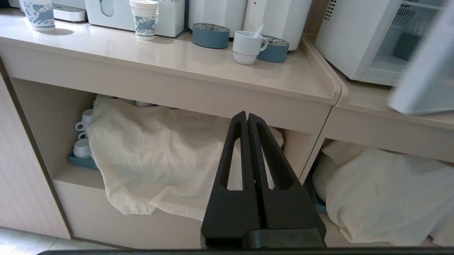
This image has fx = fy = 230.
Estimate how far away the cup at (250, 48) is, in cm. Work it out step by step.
Physical size ≈ 7.9 cm
Opposite edges: (233, 45), (262, 51)
Apparent size = sqrt((262 - 233)^2 + (51 - 45)^2) = 30 px
Distance from the camera = focal length * physical size / apparent size = 230 * 7.9 / 30 = 60.6 cm
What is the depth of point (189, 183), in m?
0.820
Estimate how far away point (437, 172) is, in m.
0.727
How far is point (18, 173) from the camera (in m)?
0.799
